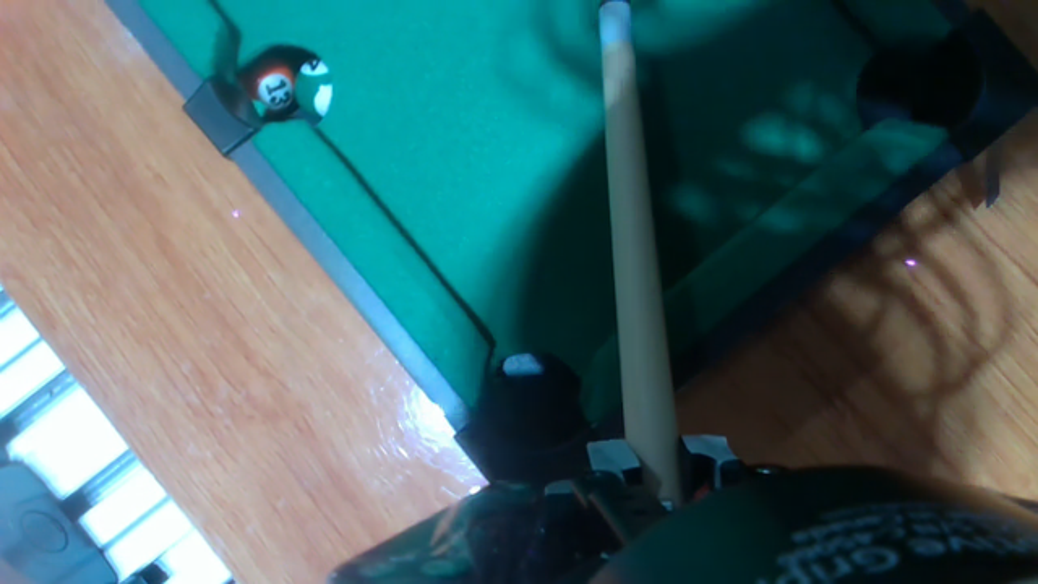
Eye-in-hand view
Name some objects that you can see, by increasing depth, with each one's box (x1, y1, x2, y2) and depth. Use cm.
green pool table: [110, 0, 1038, 428], 26.8 cm
striped billiard ball: [297, 58, 332, 117], 29.1 cm
striped billiard ball: [247, 65, 295, 112], 29.4 cm

